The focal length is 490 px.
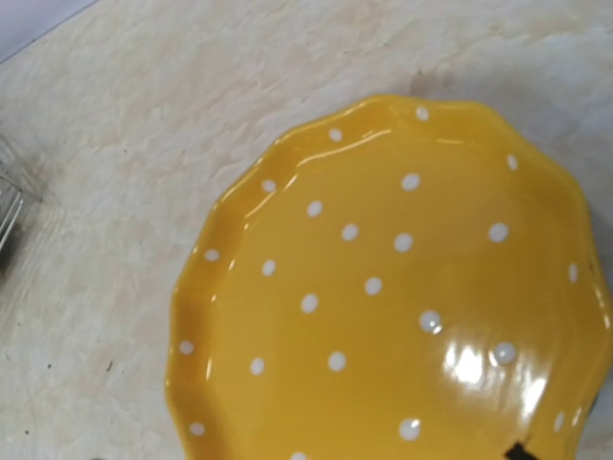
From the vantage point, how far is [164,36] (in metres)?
0.414

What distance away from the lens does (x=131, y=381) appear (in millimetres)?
307

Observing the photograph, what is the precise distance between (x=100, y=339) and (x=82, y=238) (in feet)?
0.305

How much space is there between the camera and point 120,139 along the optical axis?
0.397 meters

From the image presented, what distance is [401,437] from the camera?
16.8 centimetres

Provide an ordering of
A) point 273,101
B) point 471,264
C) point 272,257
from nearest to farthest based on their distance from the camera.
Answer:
point 471,264 < point 272,257 < point 273,101

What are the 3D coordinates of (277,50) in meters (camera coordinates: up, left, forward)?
(0.127, 0.017, 0.333)

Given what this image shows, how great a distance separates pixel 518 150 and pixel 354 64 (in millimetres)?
155

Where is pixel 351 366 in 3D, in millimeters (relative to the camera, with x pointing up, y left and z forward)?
(-54, -20, 189)

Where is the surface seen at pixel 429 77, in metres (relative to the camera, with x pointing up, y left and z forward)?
(0.087, -0.072, 0.265)

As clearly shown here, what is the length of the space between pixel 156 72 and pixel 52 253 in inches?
7.17

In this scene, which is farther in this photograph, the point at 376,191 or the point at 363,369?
the point at 376,191

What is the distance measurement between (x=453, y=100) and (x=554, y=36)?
0.065 m

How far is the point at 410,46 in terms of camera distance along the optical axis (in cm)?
27.7

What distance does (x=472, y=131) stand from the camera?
184 mm

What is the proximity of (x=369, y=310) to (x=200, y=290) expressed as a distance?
95 mm

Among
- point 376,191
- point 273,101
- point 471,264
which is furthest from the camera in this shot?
point 273,101

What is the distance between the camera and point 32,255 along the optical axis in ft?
1.369

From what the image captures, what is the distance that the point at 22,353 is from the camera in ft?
1.255

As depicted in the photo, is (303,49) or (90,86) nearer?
(303,49)

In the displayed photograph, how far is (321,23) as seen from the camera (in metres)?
0.320

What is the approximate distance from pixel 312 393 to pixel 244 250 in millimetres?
83

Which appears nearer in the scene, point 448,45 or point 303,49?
point 448,45
